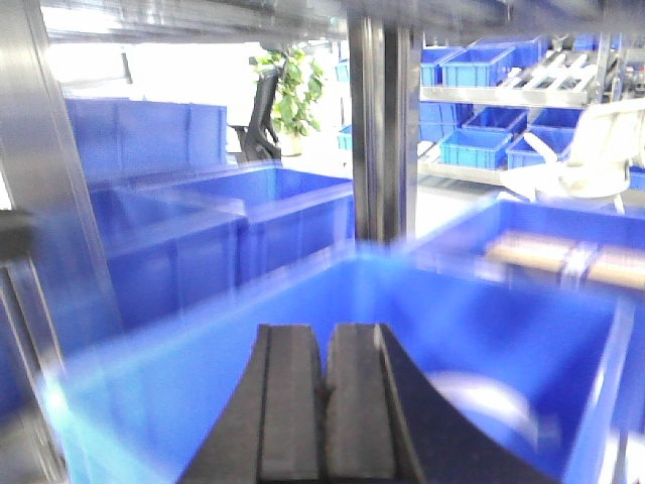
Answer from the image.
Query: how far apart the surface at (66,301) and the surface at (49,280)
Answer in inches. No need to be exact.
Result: around 1 inch
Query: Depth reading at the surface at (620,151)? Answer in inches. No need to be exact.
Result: around 82 inches
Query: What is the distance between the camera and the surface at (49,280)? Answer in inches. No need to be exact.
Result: around 16 inches
